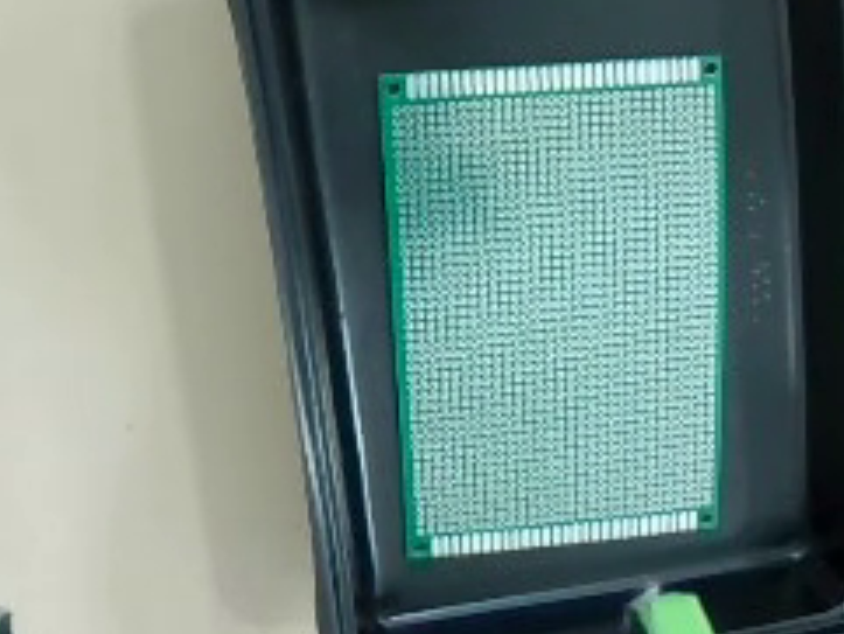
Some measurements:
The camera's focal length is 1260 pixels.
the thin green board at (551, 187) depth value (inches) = 11.2
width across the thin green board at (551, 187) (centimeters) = 8.0
